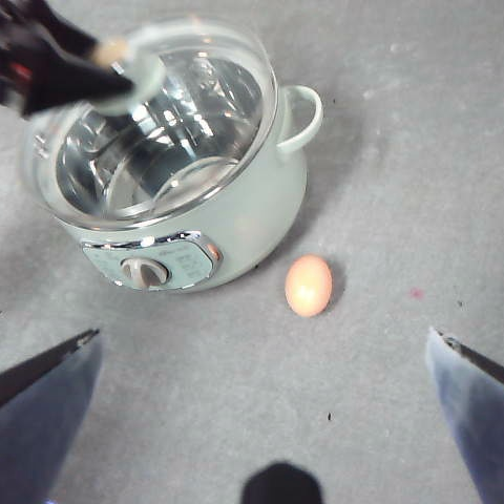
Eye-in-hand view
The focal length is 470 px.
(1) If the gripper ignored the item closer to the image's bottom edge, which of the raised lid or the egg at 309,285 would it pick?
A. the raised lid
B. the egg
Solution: A
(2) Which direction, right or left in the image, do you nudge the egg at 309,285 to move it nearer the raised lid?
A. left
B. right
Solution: A
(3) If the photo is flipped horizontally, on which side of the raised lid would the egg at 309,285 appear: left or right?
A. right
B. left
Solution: B
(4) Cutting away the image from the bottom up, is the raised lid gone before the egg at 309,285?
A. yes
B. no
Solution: B
